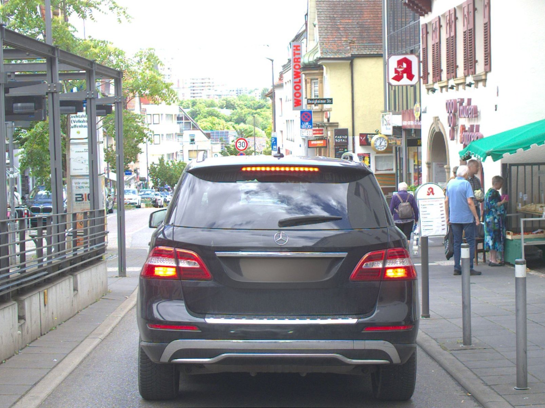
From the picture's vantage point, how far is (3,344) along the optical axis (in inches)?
372

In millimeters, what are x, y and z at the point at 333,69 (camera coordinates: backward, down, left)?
(-59609, -6824, -3111)

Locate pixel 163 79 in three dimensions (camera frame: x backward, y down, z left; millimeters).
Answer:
(-21997, -2341, 2061)

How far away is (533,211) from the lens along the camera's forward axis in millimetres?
20552

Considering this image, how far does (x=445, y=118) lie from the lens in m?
28.0

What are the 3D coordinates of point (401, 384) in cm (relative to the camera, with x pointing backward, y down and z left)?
(-756, 116, -83)

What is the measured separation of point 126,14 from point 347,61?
109ft

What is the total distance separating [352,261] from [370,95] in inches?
1968

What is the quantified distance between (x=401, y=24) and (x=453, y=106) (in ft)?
103

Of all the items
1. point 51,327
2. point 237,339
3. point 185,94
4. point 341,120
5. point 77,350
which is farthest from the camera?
point 341,120

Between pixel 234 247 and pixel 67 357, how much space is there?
11.4 ft

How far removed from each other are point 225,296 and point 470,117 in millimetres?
17902

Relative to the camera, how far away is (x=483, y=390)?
28.6ft

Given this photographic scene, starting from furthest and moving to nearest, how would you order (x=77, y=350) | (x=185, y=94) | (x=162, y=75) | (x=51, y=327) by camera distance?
(x=185, y=94)
(x=162, y=75)
(x=51, y=327)
(x=77, y=350)

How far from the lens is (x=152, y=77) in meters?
22.1

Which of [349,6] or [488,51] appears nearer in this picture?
[488,51]

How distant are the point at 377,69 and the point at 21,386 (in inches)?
1938

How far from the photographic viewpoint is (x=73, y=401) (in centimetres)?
832

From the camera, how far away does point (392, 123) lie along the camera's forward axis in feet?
187

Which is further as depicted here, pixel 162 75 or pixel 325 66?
pixel 325 66

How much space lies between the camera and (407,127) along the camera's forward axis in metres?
52.9

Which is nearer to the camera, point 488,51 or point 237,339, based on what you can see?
point 237,339

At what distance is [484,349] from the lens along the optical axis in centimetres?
1062
